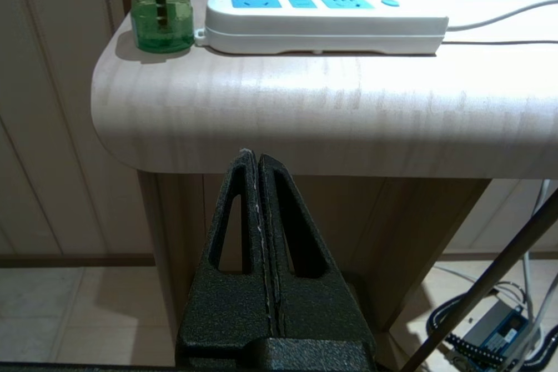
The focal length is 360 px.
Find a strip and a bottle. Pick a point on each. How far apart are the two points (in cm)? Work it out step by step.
Strip: pixel (325, 21), depth ≈ 24.7 cm
Bottle: pixel (161, 21), depth ≈ 25.0 cm
Offset across the image ≈ 11.2 cm
Depth offset = 25.0 - 24.7 = 0.3 cm
Distance = √(offset across the image² + depth offset²) = √(11.2² + 0.3²) = 11.2 cm
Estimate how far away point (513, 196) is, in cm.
82.7
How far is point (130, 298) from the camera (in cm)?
94.0
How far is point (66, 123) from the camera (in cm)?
73.8
